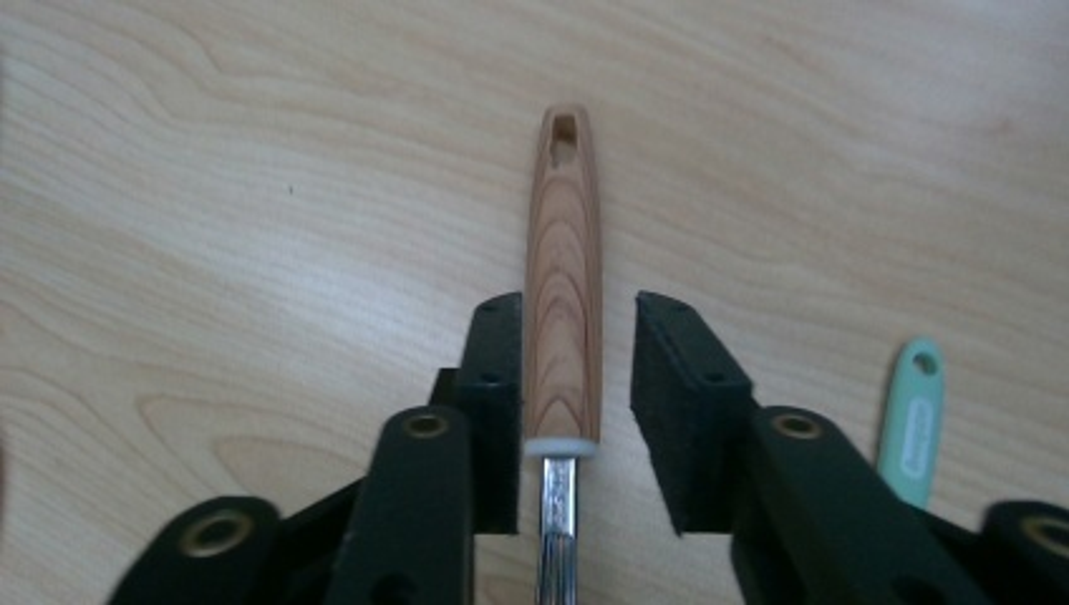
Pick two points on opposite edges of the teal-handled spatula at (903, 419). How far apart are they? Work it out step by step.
Physical size ≈ 1.6 cm
Edges: (883, 416), (940, 425)
Apparent size = sqrt((940 - 883)^2 + (425 - 416)^2) = 58 px
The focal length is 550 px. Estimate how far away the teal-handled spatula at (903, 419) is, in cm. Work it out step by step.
Depth = focal length * physical size / apparent size = 550 * 1.6 / 58 = 15.2 cm
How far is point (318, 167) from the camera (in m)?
0.195
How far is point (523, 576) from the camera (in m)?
0.151
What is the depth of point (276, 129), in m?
0.200
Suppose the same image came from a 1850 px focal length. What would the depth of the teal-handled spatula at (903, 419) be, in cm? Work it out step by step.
Depth = focal length * physical size / apparent size = 1850 * 1.6 / 58 = 51.0 cm
